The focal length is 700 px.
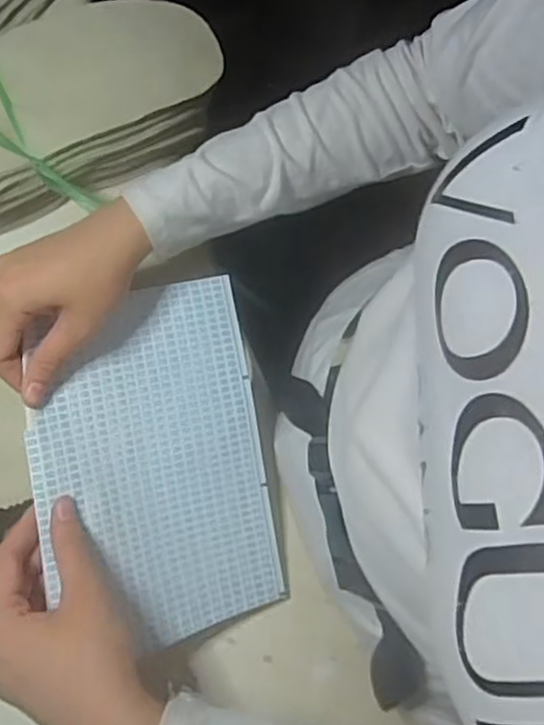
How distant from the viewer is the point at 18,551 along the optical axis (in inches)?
15.13

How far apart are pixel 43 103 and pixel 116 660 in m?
0.340

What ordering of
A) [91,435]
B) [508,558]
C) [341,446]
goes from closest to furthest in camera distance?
1. [508,558]
2. [341,446]
3. [91,435]

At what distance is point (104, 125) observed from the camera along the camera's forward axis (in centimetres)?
44.9

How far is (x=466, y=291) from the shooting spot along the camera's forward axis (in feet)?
0.766

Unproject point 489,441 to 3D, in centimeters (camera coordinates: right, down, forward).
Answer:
(6.4, 2.1, 22.5)

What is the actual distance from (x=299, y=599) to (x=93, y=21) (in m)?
0.418

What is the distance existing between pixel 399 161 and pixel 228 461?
8.38 inches

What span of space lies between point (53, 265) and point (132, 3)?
0.239m

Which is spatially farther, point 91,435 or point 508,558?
point 91,435

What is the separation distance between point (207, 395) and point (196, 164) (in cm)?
14.7

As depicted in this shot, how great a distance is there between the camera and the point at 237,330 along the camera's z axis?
0.452m

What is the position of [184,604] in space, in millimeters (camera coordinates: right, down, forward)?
(-54, 136, 438)

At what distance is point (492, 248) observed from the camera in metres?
0.225

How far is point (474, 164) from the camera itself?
23.7 cm

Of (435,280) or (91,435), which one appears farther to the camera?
(91,435)

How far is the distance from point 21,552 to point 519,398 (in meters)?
0.280

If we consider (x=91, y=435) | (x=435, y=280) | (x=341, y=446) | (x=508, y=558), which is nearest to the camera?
(x=508, y=558)

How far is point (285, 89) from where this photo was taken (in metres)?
1.566

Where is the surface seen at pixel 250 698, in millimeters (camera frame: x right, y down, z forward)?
(-17, 198, 473)

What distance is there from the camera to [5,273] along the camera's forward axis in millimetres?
367

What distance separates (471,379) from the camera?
0.231 metres
